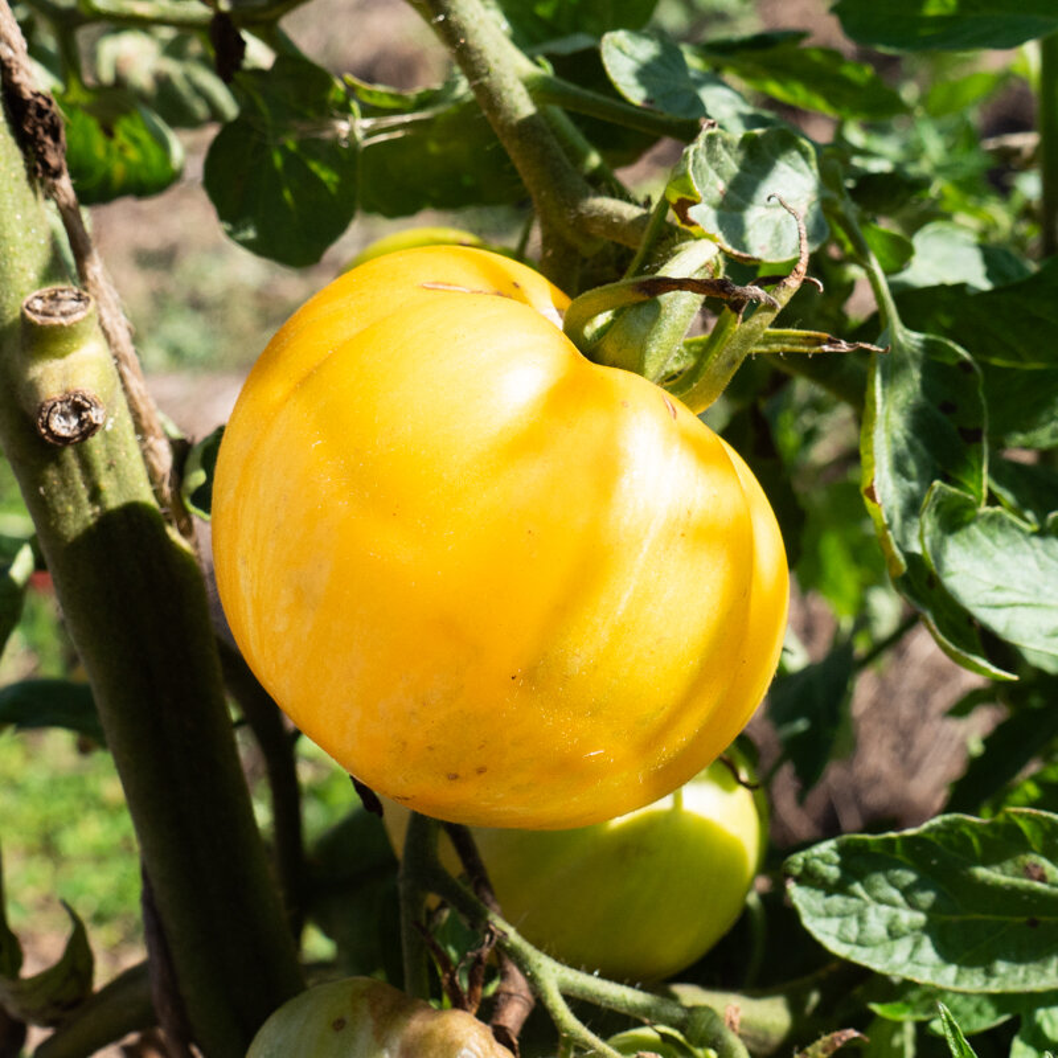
What's the distance between the spot at (1015, 550) and the green leaf at (919, 456)? [meters] Answer in JSON.
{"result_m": 0.020}
How far into the scene is the spot at (388, 557), counting from the camera? [meters] Answer in JSON.
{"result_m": 0.224}
which is nearer, the green leaf at (919, 456) or the spot at (548, 497)
Answer in JSON.
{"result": "spot at (548, 497)"}
What's the camera depth reading for the spot at (992, 782)? [meters] Answer in JSON.
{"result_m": 0.359}
Please report the distance between the lens and the spot at (1015, 550). [meters] Answer in JSON.
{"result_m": 0.271}
Between the spot at (388, 557) and the spot at (992, 782), what's the distance? [meters] Answer in JSON.
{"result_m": 0.180}
